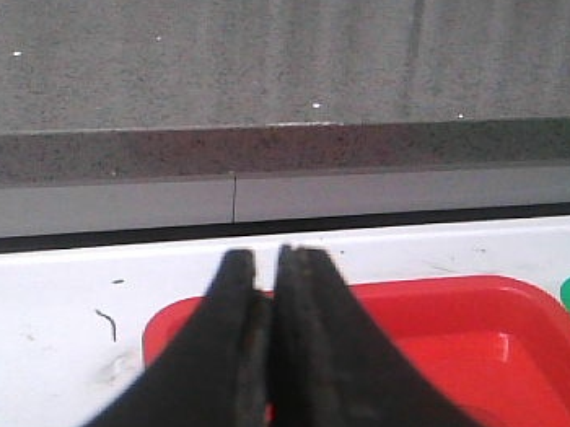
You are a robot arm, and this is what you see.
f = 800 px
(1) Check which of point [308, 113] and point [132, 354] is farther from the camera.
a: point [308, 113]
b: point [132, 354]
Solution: a
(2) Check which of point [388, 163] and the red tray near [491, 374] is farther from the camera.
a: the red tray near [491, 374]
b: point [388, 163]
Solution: b
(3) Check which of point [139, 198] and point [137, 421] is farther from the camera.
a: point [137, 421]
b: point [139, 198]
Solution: b
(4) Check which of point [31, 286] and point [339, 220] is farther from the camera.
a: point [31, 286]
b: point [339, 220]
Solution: b
